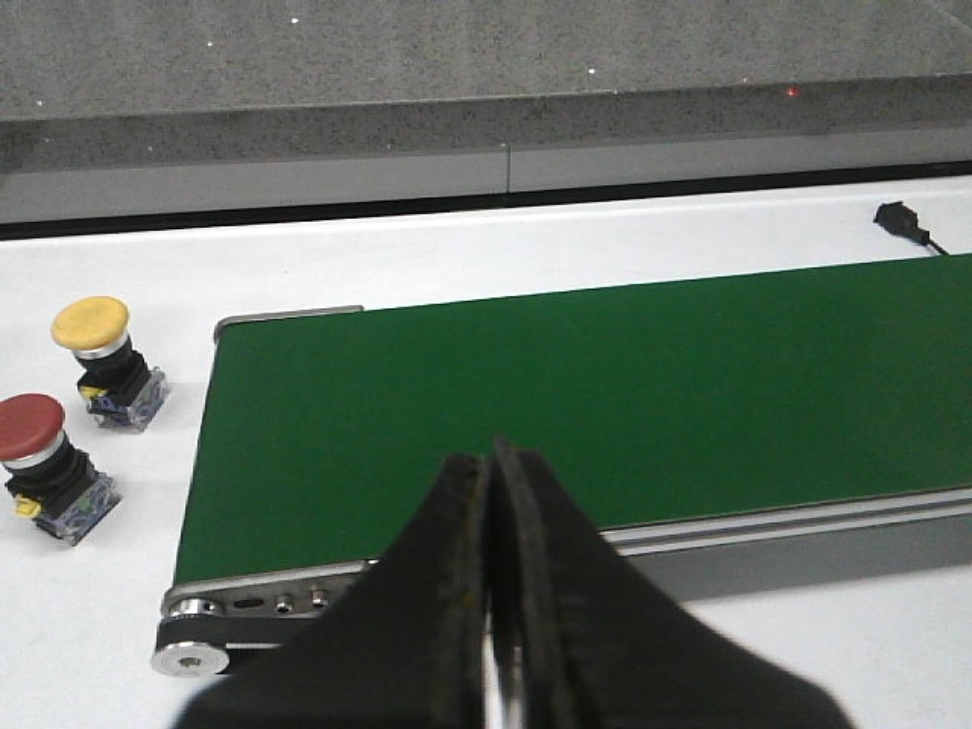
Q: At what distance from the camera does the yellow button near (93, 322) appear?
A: 15.5 in.
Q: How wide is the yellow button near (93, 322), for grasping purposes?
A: 1.4 in.
